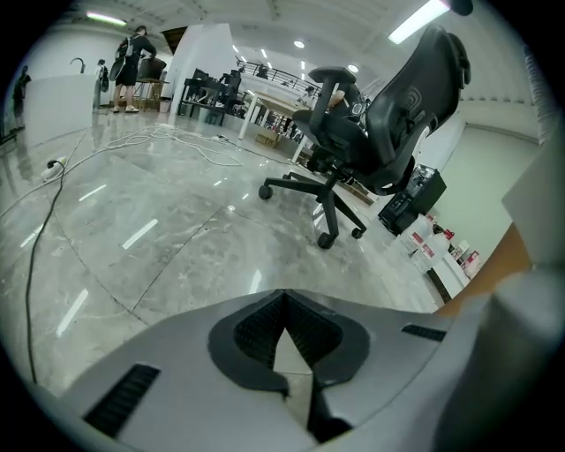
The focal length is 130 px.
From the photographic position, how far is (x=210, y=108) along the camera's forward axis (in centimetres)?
210.7

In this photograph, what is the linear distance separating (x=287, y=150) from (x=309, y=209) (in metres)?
2.614

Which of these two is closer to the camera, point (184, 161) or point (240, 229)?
point (240, 229)

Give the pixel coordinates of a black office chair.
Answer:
(353,132)

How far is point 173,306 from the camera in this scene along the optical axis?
7.21 inches

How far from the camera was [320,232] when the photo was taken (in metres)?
0.649

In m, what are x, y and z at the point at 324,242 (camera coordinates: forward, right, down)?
(0.537, 0.173, 0.074)

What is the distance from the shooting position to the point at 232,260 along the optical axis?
32.5cm

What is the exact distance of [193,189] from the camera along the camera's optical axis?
473 mm

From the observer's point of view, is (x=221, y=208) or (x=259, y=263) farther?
(x=221, y=208)

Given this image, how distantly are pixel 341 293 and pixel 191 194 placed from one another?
63.9cm

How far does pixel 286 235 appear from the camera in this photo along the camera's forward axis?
0.510 metres

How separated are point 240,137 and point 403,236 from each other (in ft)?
9.104

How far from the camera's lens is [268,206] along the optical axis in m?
0.628

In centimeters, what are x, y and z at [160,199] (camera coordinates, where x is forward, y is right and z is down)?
(35.2, -41.2, -8.6)

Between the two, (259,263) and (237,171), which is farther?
(237,171)

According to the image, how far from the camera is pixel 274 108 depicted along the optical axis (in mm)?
1811

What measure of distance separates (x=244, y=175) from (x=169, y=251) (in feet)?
2.172
